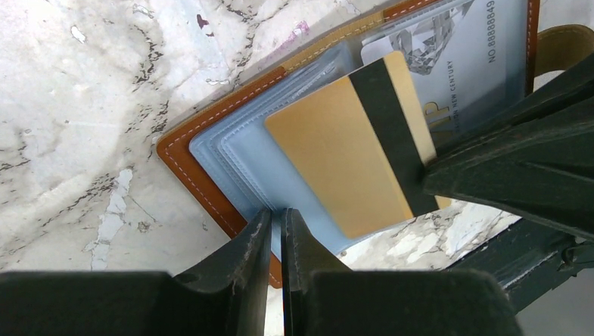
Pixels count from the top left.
Question: If I'm looking through this camera, how far away is the spot at pixel [150, 222], in cm? Round it. Just the number.
Answer: 14

Question: So how far away from us is the spot at pixel [63, 83] in this picture, in cm? Round it. Just the number.
Answer: 11

Question: i need the depth for the spot at pixel [231, 159]
Give it in cm. Round it. Just the number.
Answer: 13

Question: Quick one: depth of the spot at pixel [483, 235], in cm? Round it. Just the number.
Answer: 25

Question: Is the spot at pixel [542, 221] in excess of 30 cm from the lens? Write 1 for yes and 0 for no.
Answer: 0

